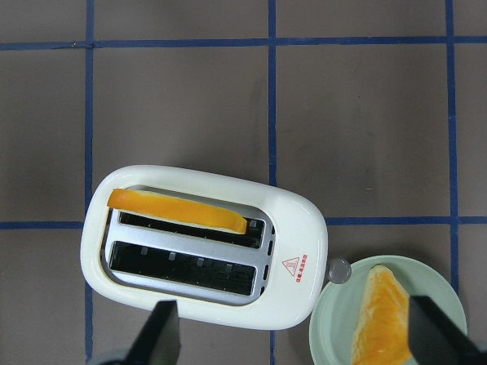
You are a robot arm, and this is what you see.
The along-axis distance from the fingertips to the small grey lever knob at (x=338, y=271) works out to 0.188 metres.
The side-to-side move that centers the gripper on the small grey lever knob at (x=338, y=271) is 0.057 metres to the right.
